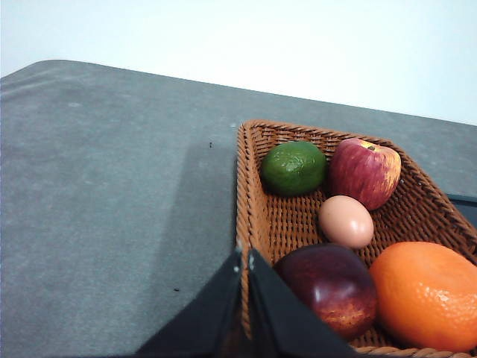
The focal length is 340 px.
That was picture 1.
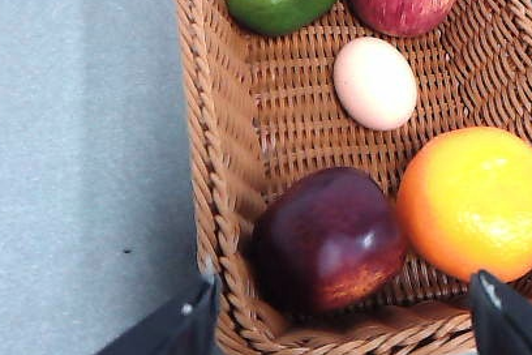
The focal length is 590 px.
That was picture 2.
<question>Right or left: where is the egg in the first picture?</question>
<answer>Right</answer>
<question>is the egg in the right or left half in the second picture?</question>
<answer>Right</answer>
